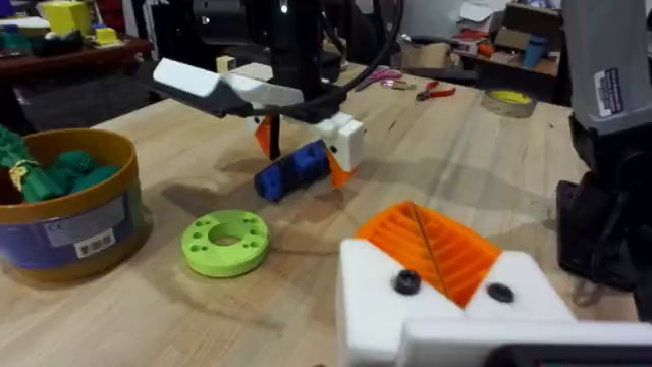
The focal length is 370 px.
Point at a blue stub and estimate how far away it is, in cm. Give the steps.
Position in the image: (295, 167)
Endpoints: (284, 156), (302, 188)
Apparent size = sqrt((302 - 284)^2 + (188 - 156)^2) = 37 px
Physical size: about 4.9 cm
Distance from the camera = focal length * physical size / apparent size = 370 * 4.9 / 37 = 49.0 cm
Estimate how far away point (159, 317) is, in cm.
32.2
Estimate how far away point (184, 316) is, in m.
0.324
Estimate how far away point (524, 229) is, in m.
0.458
